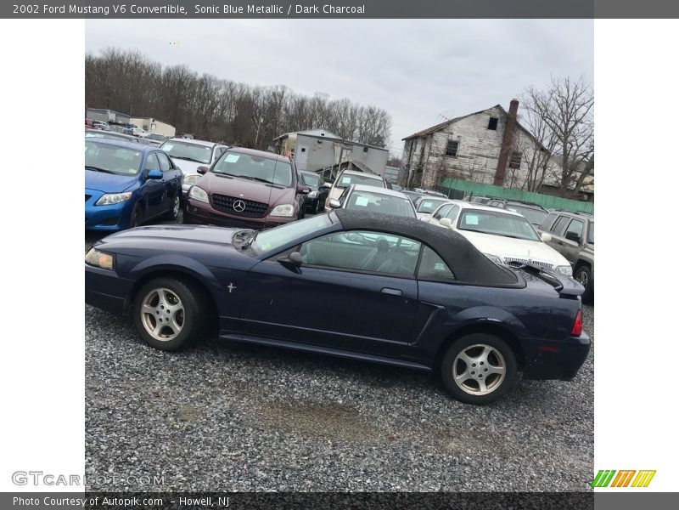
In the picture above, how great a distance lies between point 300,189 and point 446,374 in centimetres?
584

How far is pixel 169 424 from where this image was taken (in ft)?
10.3

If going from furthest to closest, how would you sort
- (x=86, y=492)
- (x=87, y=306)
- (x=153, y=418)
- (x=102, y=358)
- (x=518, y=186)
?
(x=518, y=186)
(x=87, y=306)
(x=102, y=358)
(x=153, y=418)
(x=86, y=492)

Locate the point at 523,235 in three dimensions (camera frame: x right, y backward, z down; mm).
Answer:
(3322, -8500, -361)

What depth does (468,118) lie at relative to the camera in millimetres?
42062

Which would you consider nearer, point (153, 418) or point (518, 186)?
point (153, 418)

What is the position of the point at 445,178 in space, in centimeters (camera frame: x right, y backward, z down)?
(940, -4184, -676)

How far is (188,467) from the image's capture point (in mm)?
2781

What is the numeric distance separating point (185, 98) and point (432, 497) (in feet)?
176

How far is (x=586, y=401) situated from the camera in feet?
14.9

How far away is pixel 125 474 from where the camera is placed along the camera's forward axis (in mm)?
2639

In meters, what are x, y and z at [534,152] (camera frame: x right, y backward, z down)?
(15.63, -37.72, -8.20)

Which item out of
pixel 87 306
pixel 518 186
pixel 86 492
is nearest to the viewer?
pixel 86 492

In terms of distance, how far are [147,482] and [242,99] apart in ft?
244

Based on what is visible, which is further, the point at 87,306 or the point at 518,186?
the point at 518,186

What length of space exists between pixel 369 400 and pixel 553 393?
2022 millimetres

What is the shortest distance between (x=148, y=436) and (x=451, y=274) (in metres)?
2.62

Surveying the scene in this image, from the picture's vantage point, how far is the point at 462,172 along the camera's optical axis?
42500 mm

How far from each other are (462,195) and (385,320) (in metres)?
33.9

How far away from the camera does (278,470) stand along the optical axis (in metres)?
2.87

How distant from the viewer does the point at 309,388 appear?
153 inches

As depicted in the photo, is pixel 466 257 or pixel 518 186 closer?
pixel 466 257

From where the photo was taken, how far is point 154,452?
2844 mm
